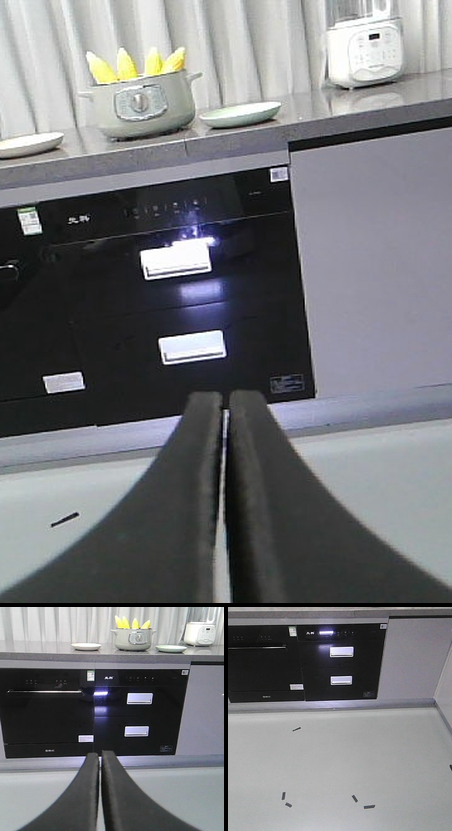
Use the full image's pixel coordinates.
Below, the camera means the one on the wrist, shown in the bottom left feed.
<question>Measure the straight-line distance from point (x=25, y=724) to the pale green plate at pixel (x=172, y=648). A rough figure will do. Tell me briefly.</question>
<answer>They're about 3 feet apart.</answer>
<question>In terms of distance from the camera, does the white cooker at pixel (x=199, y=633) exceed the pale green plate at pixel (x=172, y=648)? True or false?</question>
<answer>true</answer>
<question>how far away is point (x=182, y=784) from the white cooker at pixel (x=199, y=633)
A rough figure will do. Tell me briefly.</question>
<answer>approx 4 feet</answer>
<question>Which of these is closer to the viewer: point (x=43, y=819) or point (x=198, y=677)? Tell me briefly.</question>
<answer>Point (x=43, y=819).</answer>
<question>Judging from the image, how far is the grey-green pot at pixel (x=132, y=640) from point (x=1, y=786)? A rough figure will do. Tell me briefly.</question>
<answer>Close to 4 feet.</answer>
